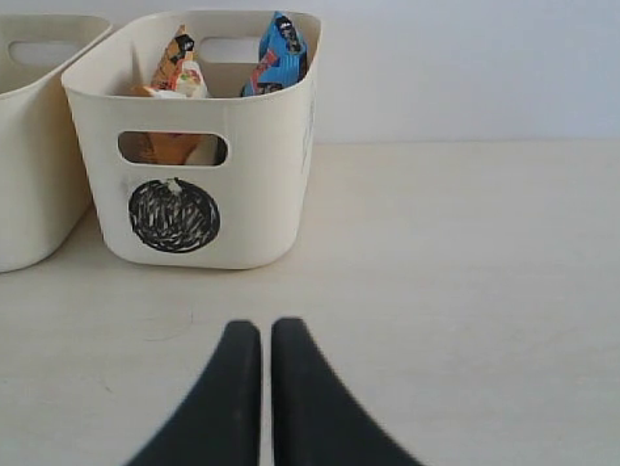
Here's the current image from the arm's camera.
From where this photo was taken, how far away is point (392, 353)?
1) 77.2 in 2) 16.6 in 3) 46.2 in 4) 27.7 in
2

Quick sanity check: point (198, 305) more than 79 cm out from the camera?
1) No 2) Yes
1

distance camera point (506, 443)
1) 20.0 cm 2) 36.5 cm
2

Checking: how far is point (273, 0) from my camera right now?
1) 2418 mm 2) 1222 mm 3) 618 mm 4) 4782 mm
3

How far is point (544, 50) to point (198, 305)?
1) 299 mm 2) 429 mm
2

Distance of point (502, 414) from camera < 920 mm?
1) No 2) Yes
2

